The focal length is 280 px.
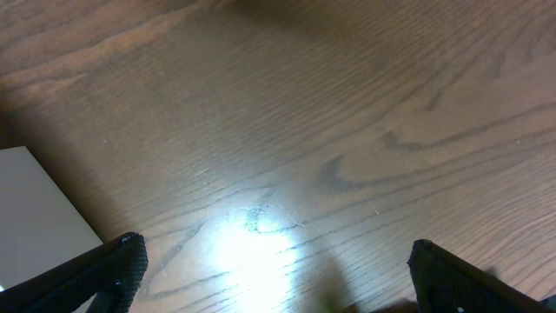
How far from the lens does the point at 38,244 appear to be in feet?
0.746

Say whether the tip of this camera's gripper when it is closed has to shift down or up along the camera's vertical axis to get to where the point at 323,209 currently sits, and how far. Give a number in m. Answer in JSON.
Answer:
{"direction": "down", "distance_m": 0.022}

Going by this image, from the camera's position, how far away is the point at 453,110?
28.9 cm

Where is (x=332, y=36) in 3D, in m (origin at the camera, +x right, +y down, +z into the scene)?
(0.055, -0.115, 0.271)

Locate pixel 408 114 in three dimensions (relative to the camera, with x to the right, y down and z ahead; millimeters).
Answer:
(136, -42, 287)

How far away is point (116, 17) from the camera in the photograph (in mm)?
258

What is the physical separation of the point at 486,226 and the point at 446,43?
0.205 meters

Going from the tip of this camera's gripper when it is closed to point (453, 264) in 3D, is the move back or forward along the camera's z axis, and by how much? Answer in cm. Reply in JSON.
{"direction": "back", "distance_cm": 2.0}

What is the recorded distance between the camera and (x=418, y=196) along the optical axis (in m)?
0.303

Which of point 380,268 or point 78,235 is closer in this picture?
point 78,235

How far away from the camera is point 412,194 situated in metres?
0.302

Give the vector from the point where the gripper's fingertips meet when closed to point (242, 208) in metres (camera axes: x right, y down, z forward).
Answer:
(-0.034, 0.021, 0.201)

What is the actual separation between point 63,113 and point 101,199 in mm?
91

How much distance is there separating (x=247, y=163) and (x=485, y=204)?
0.871 feet

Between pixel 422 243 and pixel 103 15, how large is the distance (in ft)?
1.012

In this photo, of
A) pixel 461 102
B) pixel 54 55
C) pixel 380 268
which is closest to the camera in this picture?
pixel 54 55

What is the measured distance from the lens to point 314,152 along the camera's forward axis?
28.9 centimetres

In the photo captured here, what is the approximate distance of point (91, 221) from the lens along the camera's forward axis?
290 millimetres

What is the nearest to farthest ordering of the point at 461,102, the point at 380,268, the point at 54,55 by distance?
the point at 54,55
the point at 461,102
the point at 380,268

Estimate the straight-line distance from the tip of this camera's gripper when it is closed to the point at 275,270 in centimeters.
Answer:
23.4

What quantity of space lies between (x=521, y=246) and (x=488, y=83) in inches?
7.58

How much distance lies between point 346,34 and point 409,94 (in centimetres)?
8.8

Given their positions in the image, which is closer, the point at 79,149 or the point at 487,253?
the point at 79,149

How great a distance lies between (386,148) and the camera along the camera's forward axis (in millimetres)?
292

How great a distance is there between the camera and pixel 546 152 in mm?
302

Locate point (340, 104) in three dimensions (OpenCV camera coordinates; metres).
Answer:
(0.066, -0.050, 0.283)

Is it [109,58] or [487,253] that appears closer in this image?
[109,58]
